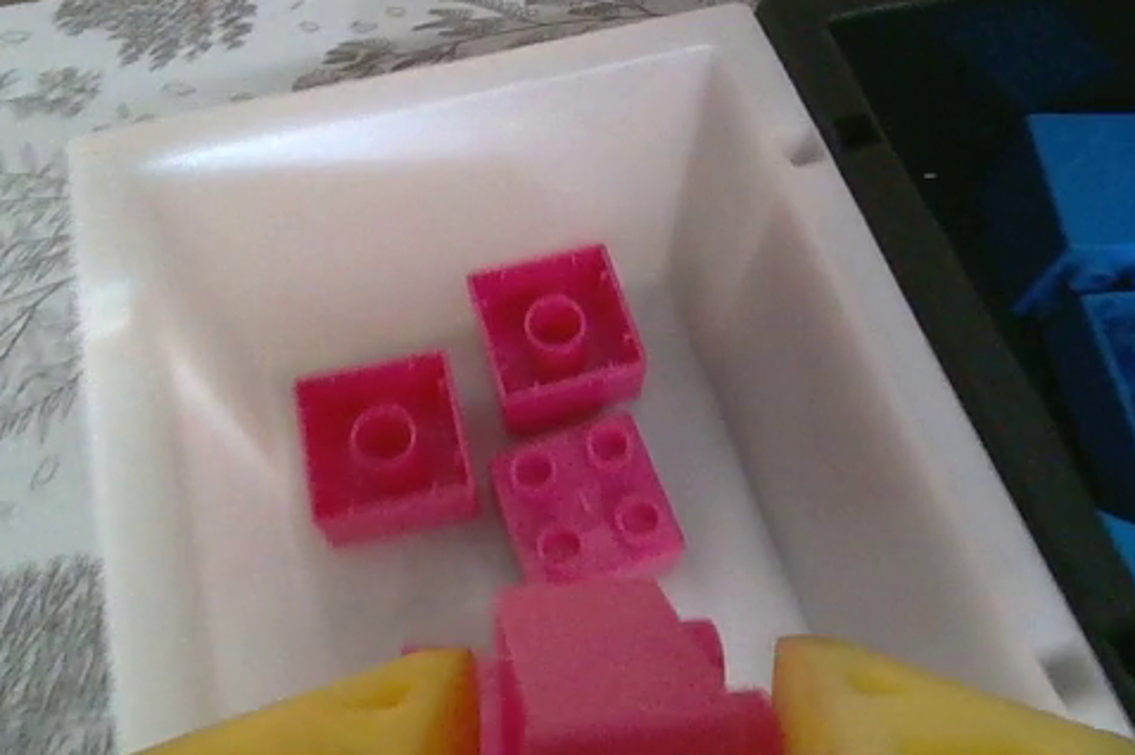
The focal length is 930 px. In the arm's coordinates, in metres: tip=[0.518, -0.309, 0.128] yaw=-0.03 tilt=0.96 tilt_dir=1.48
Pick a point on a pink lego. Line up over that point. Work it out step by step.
Pink lego: pixel (613, 718)
Spot straight below the gripper: (626, 688)
Gap right in the picture ≈ -0.003 m
Gap up in the picture ≈ -0.005 m
Picture right, in the arm's axes = (cos(yaw), sin(yaw)) = (cos(-0.03), sin(-0.03)) = (1.000, -0.030)
Picture up, in the arm's axes = (-sin(yaw), cos(yaw)) = (0.030, 1.000)
Move = gap right · picture right + gap up · picture up = -0.003 · (1.000, -0.030) + (-0.005) · (0.030, 1.000) = (-0.003, -0.005) m
New position = tip + move = (0.518, -0.309) + (-0.003, -0.005) = (0.515, -0.314) m
Length of the move = √((-0.003)² + (-0.005)²) = 0.006 m
Lined up to begin with (within 0.02 m)? 0.006 < 0.02, so yes
